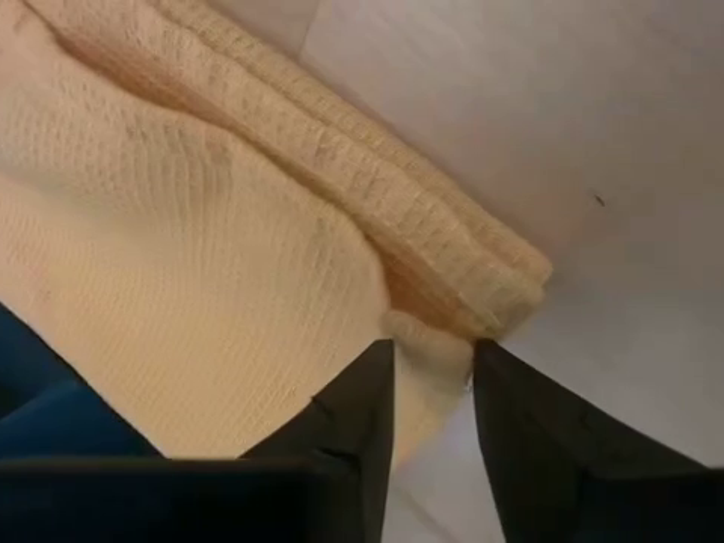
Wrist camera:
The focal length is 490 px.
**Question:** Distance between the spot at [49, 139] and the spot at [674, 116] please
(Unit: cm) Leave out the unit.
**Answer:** 15.5

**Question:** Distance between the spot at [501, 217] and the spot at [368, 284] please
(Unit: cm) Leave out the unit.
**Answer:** 3.4

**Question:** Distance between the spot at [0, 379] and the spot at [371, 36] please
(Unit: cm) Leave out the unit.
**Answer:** 163.7

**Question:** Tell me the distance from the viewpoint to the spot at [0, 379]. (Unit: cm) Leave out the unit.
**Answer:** 137.1

